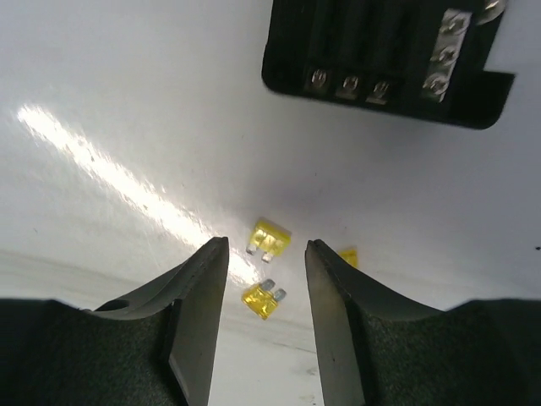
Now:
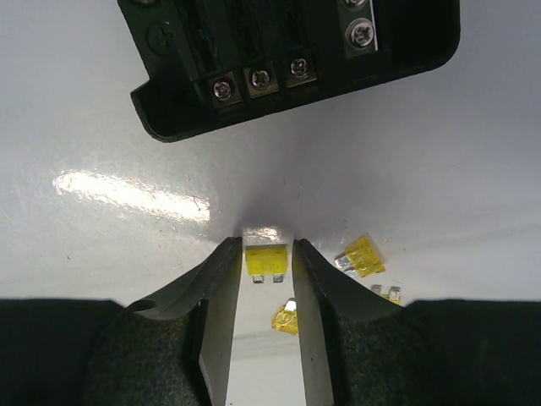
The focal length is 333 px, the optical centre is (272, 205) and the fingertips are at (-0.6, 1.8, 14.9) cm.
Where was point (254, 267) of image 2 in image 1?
[254, 238]
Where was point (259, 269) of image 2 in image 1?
[257, 242]
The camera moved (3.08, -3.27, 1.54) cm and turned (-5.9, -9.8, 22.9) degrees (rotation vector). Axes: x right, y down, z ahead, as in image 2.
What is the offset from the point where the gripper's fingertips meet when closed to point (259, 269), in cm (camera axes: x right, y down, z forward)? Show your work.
Same point in image 1: (257, 242)
Lens distortion: small
With the camera's turn undone = (257, 242) rotated by (5.9, 9.8, -22.9) degrees = (322, 200)
Disparity in y = 200 - 269 = -69 px
Pixels from centre = 200 - 205 = -5 px
Depth = (focal length * move down - pixels from centre * move ahead) / disparity = (333 * (-3.27) - (-5) * 1.54) / (-69) = (-1088.91 - (-7.7)) / (-69) = -1081.21 / (-69) = 15.7 cm
Right of the camera = (x - centre x) * depth / focal length = (259 - 272) * 15.7 / 333 = -0.6 cm
Down from the camera = (y - centre y) * depth / focal length = (269 - 205) * 15.7 / 333 = 3.0 cm
Offset = (right, down, depth) - fingertips = (-0.6, 3.0, 15.7) - (-0.6, 1.8, 14.9) = (0.0, 1.2, 0.8) cm
Between the fingers? maybe
